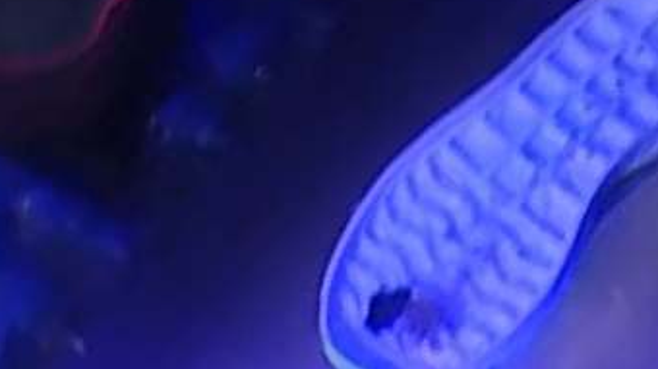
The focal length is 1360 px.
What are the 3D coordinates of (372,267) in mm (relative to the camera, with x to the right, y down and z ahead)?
(16, 31, 505)

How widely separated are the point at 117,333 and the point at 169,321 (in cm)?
2.2

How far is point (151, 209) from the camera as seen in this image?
0.588 metres

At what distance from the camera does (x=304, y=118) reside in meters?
0.609

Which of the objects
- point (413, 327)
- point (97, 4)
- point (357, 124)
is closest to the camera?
point (413, 327)

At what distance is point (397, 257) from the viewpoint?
1.666ft

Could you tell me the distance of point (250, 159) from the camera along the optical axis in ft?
1.965

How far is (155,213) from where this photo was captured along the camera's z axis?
1.931 ft

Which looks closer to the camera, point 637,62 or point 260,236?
point 637,62

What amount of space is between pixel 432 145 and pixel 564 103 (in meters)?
0.054

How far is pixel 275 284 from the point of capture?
1.946ft

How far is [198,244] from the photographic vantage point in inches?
23.16

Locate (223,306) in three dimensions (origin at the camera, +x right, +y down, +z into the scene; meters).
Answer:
(-0.045, 0.052, 0.585)

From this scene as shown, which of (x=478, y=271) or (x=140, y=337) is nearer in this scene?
(x=478, y=271)

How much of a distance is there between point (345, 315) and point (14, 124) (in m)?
0.186

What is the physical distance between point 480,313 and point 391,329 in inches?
1.30

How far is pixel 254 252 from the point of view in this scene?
1.947 ft

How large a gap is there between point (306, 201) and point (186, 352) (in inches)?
3.31

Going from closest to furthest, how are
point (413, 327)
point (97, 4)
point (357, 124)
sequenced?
1. point (413, 327)
2. point (97, 4)
3. point (357, 124)

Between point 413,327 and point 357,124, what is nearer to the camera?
point 413,327

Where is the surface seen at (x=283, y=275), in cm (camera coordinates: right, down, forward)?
(-2.0, 4.0, 59.7)

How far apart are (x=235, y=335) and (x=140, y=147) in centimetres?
9.1

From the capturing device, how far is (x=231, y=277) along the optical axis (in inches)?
23.22
